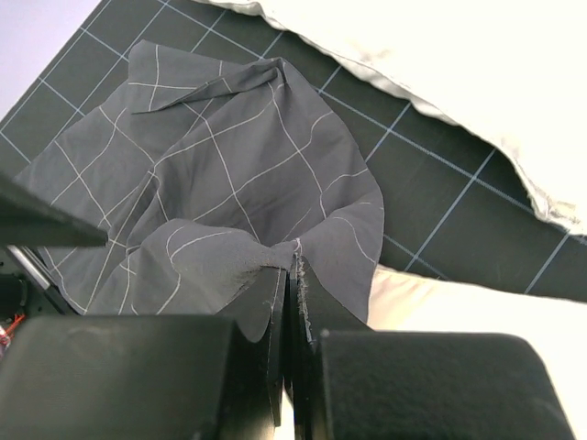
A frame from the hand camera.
the surface at (265, 189) observed depth: 0.440 m.
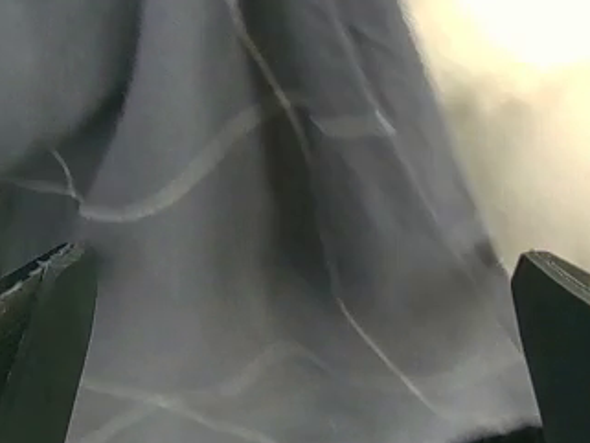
the surface at (113, 171) observed depth: 0.137 m.
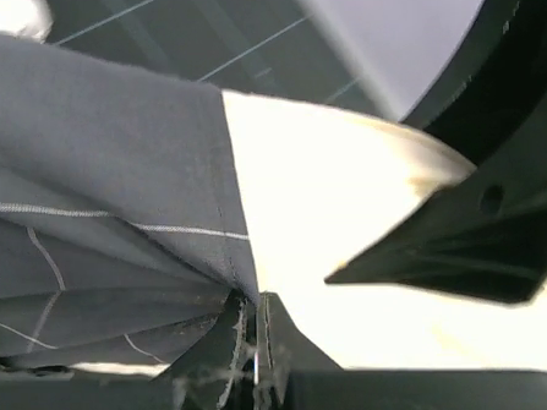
the surface at (15, 205) observed depth: 0.139 m.
